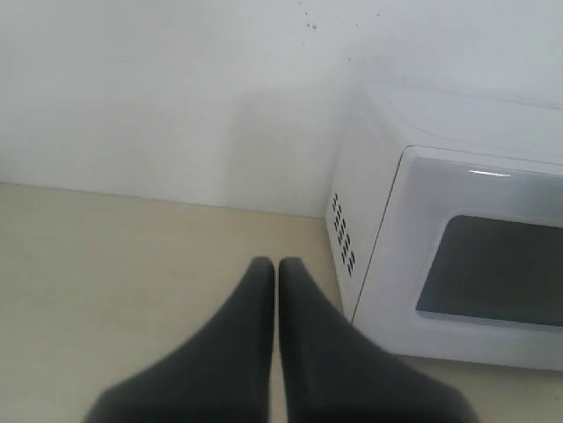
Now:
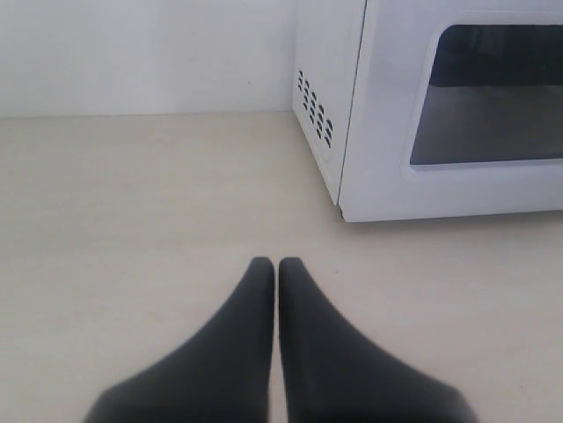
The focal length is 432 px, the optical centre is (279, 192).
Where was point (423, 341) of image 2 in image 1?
out of view
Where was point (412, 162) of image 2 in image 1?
[417, 308]
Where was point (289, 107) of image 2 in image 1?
[322, 216]
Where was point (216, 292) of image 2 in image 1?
hidden
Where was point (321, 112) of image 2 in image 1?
[347, 241]
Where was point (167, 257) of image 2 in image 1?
hidden
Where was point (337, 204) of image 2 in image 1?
hidden
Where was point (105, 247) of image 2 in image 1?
[152, 334]
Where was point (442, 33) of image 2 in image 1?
[451, 219]
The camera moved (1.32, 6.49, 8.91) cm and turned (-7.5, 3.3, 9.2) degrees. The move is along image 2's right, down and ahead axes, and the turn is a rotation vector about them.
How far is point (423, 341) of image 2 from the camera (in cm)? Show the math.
Match in image 1: out of view, so can't triangulate
Depth by eye ≈ 32.0 cm
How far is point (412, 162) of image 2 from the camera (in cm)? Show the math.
Match in image 1: (417, 308)
Lens distortion: small
Without the rotation = (417, 308) rotated by (7.5, -3.3, -9.2) degrees = (399, 227)
Parallax in y = 227 − 162 = 65 px
Pixels from centre = 227 − 192 = 35 px
Depth = (focal length × move down − pixels from centre × move ahead) / parallax = (432 × 6.49 − 35 × 8.91) / 65 = (2803.68 − 311.85) / 65 = 2491.83 / 65 = 38.3 cm
